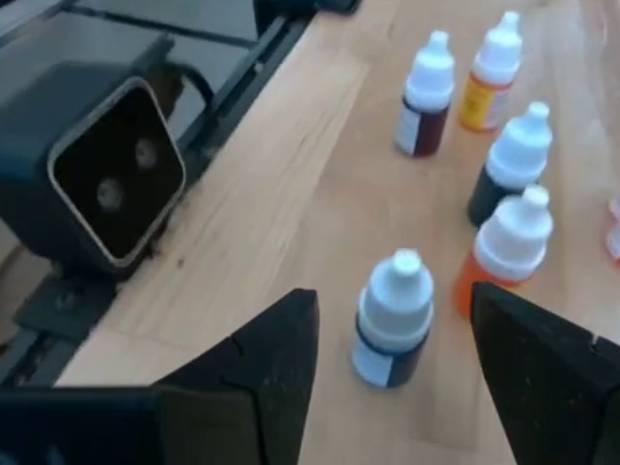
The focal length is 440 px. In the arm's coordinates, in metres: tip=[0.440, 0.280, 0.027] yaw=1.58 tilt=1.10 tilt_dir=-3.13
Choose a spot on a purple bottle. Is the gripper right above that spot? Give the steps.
Purple bottle: pixel (391, 320)
Going straight down, the gripper lands at: (396, 297)
Offset right in the picture ≈ -0.002 m
Offset up in the picture ≈ -0.012 m
Picture right, in the arm's axes = (cos(yaw), sin(yaw)) = (cos(1.58), sin(1.58)) = (-0.009, 1.000)
Picture up, in the arm's axes = (-sin(yaw), cos(yaw)) = (-1.000, -0.009)
Move = offset right · picture right + offset up · picture up = -0.002 · (-0.009, 1.000) + (-0.012) · (-1.000, -0.009) = (0.012, -0.002) m
New position = tip + move = (0.440, 0.280) + (0.012, -0.002) = (0.452, 0.278) m
Length of the move = √(0.012² + (-0.002)²) = 0.012 m
Lined up (within 0.02 m)? 0.012 < 0.02, so yes
